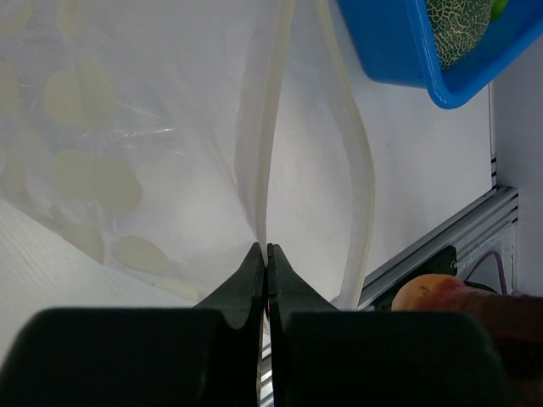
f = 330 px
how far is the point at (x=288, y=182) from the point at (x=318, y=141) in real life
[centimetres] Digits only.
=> 6.6
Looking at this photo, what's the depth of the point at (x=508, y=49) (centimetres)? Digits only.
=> 36.1
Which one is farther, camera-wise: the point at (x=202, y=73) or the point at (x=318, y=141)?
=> point at (x=318, y=141)
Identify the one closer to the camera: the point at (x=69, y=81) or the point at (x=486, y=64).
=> point at (x=69, y=81)
